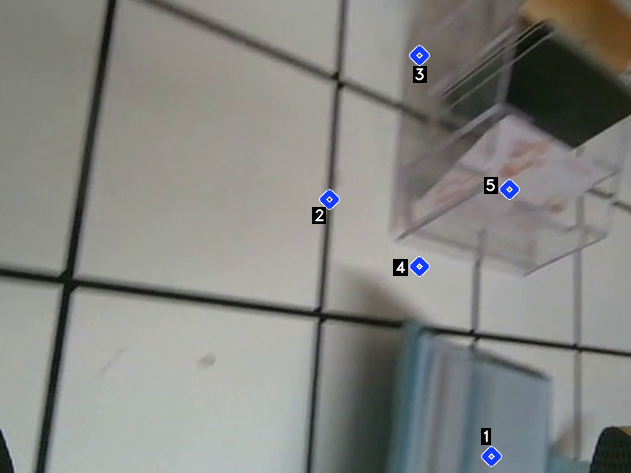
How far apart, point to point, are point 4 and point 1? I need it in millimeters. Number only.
94
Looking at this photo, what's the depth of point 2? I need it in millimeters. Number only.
249
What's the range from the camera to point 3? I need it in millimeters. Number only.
294
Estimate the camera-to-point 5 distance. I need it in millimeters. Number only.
283
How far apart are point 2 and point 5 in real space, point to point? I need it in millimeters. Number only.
92
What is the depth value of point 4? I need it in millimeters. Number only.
280
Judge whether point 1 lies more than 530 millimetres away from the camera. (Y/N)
N.
